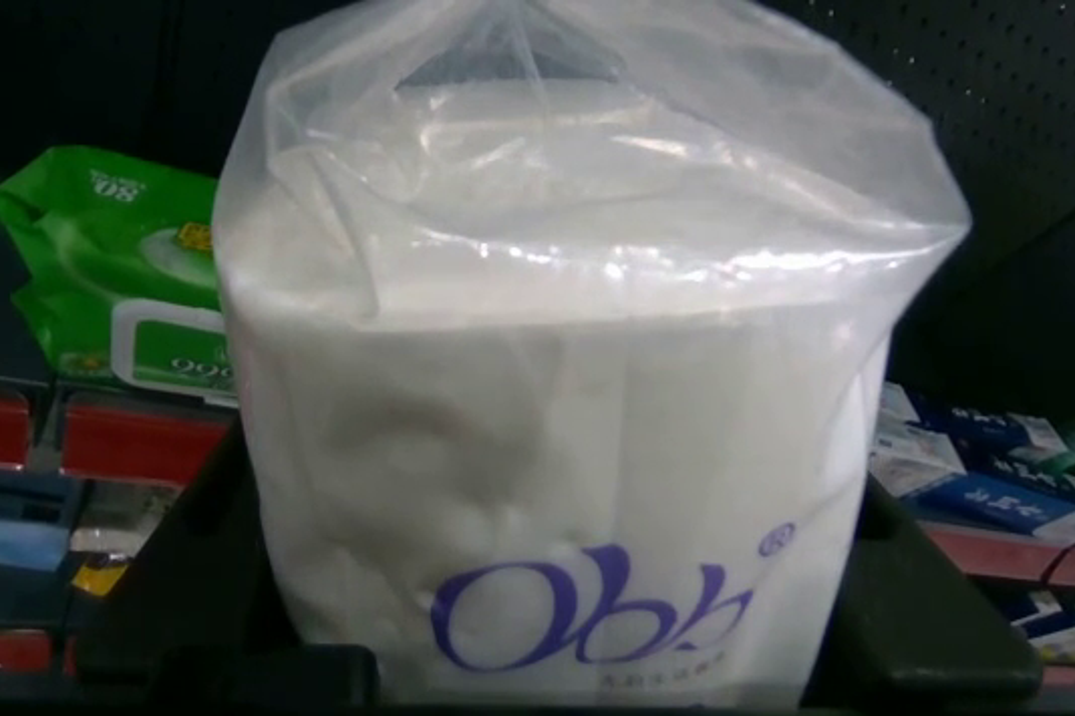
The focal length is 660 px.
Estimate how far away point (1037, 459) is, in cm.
60.6
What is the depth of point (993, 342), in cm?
77.2
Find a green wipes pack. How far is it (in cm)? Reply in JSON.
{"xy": [103, 212], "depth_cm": 26.6}
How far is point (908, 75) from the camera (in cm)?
54.4
